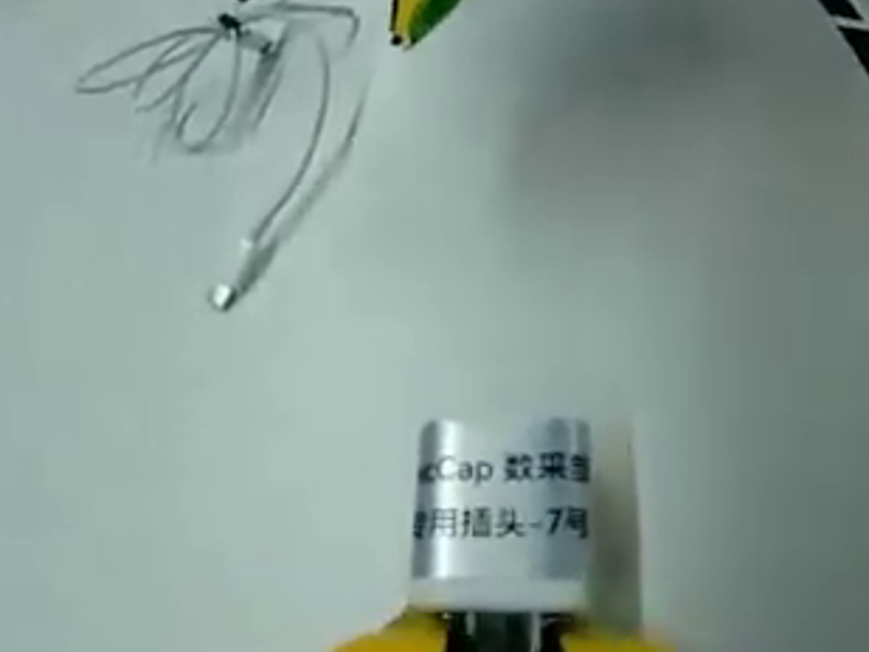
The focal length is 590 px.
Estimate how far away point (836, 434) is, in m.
0.141
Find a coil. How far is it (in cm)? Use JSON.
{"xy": [234, 29], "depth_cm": 22.2}
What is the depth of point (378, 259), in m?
0.183
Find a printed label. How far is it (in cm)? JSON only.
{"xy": [504, 512], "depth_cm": 11.1}
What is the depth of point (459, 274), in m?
0.177
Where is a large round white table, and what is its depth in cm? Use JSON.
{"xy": [673, 265], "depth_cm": 17.1}
